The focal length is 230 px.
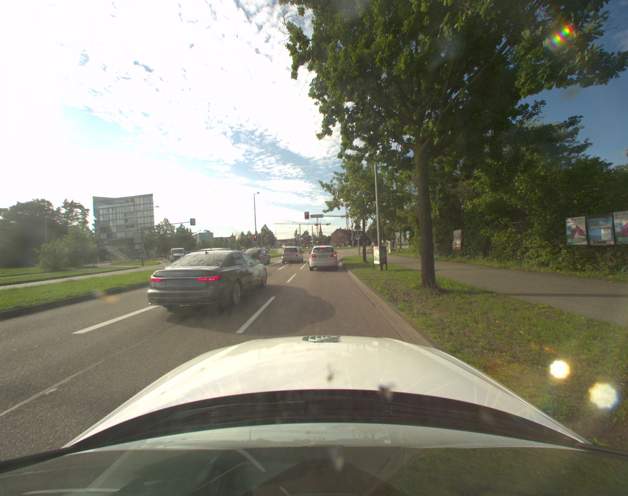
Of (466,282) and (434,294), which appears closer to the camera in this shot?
(434,294)

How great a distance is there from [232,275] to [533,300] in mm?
6732

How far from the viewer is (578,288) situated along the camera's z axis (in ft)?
18.5

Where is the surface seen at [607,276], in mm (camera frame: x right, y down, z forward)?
(7709, 795, 6263)

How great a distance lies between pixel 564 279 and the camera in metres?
6.64

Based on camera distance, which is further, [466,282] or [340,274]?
[340,274]

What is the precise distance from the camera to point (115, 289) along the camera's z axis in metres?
8.63

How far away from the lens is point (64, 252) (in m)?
28.2

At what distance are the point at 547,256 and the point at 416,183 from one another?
5.74 metres

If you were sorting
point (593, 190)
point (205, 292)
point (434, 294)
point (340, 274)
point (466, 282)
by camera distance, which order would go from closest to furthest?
1. point (205, 292)
2. point (434, 294)
3. point (466, 282)
4. point (593, 190)
5. point (340, 274)

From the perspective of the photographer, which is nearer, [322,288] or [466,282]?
[466,282]

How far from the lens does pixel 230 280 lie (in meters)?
5.80

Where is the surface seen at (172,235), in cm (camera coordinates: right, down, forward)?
(-4826, -370, 7765)

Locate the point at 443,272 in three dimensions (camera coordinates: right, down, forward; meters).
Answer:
(5.22, 1.07, 9.80)

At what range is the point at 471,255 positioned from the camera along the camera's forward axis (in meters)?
12.7

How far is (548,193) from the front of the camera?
8.69 m

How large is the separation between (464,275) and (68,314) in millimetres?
11867

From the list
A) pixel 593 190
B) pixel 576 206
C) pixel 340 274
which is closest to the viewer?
pixel 593 190

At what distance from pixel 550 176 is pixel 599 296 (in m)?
6.05

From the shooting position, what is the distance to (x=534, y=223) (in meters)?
8.47

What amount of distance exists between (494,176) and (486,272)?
4191 mm

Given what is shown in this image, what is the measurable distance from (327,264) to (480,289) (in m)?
8.93

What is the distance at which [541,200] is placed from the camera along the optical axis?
335 inches
